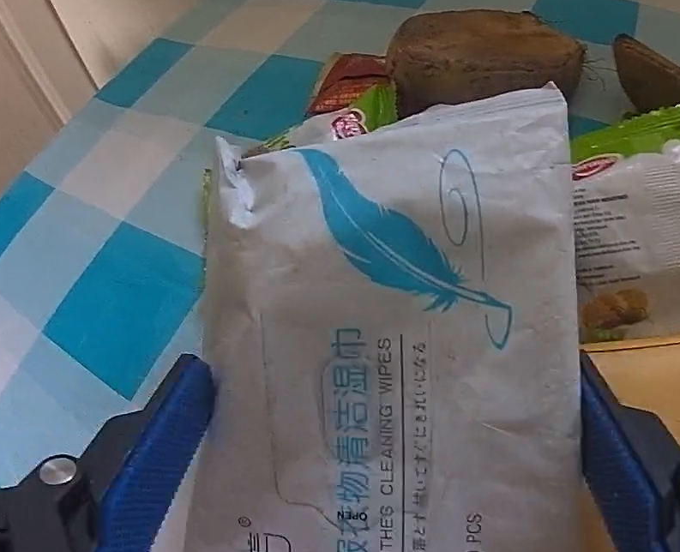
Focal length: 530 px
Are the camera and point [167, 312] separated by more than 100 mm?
yes
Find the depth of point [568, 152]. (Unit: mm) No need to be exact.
approximately 90 mm
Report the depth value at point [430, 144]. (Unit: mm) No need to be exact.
approximately 96 mm
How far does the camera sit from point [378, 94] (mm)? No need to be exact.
approximately 168 mm
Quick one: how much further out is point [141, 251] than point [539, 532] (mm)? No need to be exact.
approximately 109 mm
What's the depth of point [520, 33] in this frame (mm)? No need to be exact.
approximately 186 mm
